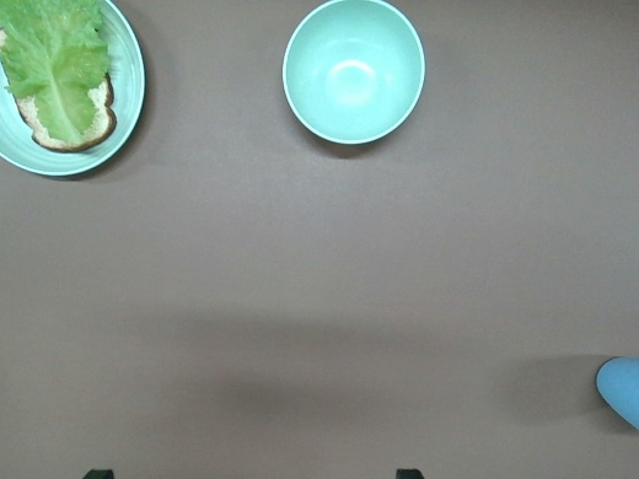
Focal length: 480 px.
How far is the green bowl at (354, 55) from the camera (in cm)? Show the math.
Actual size: about 13.7 cm
Opposite edges: (283, 71), (424, 71)
Apparent size = 424 - 283 = 141 px
Distance from the camera = focal length * actual size / apparent size = 480 * 13.7 / 141 = 46.6 cm
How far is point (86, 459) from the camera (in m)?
0.584
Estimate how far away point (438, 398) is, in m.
0.553
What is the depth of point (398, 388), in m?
0.553
